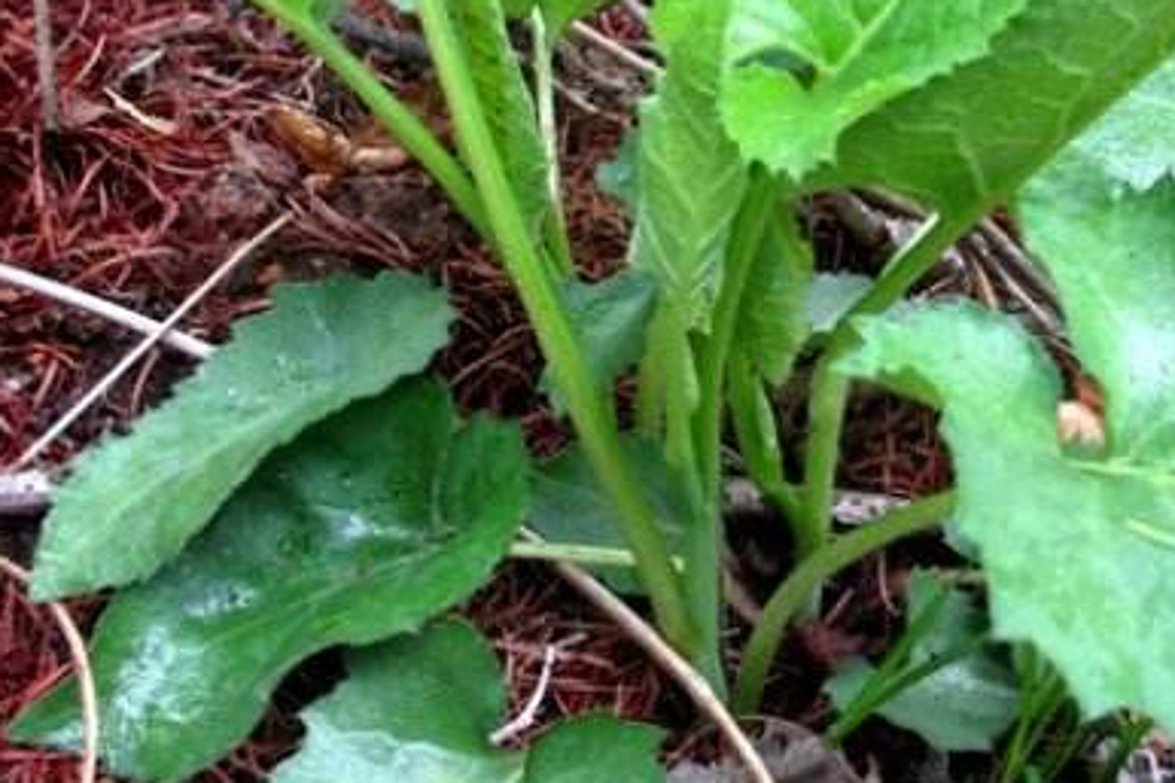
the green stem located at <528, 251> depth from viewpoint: 48 cm
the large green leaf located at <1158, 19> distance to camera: 45 cm
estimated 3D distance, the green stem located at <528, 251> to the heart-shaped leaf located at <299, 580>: 7 cm
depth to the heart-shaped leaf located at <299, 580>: 49 cm
